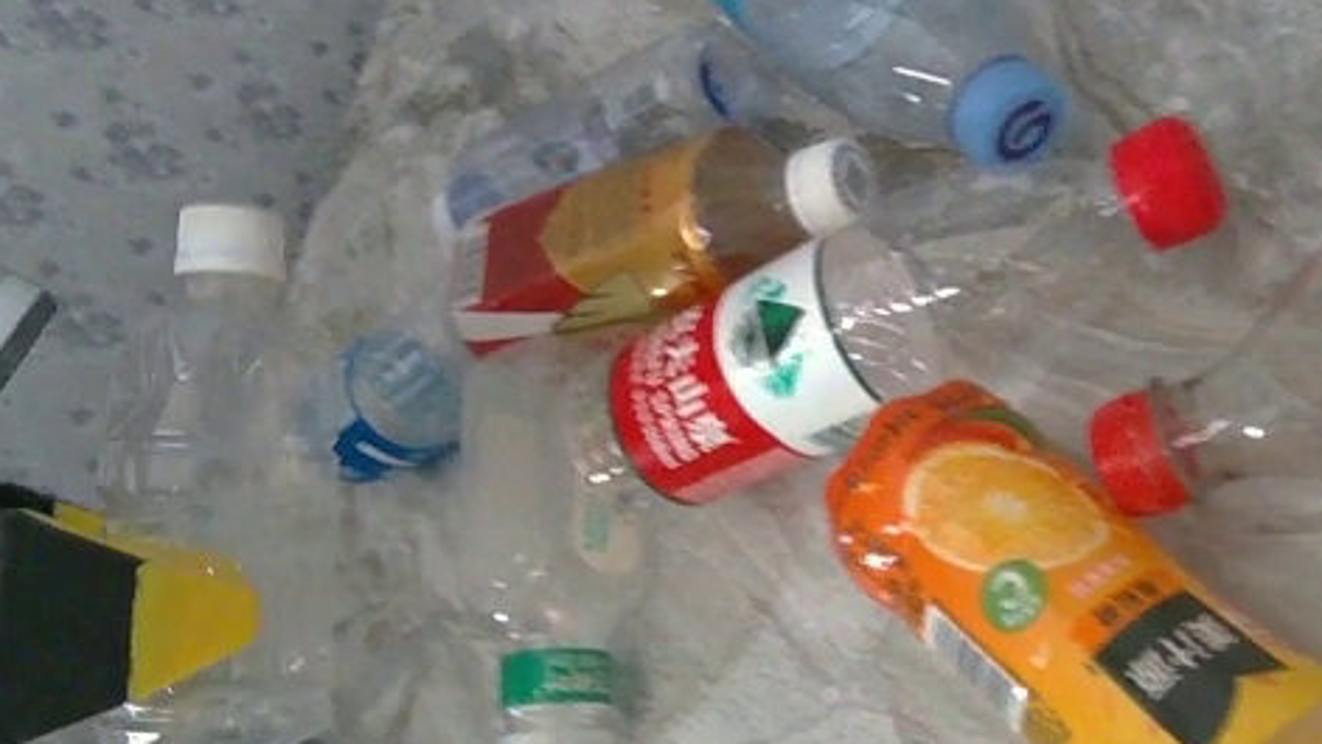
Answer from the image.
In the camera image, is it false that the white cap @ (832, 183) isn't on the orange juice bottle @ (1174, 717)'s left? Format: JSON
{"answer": "yes"}
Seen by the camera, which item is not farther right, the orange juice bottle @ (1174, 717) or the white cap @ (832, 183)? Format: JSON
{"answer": "the white cap"}
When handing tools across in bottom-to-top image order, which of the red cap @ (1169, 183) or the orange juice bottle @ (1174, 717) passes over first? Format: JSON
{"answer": "the orange juice bottle"}
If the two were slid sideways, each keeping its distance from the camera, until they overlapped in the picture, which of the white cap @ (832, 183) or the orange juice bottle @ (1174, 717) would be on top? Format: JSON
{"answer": "the orange juice bottle"}
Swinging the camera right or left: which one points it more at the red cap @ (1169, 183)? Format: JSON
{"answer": "right"}
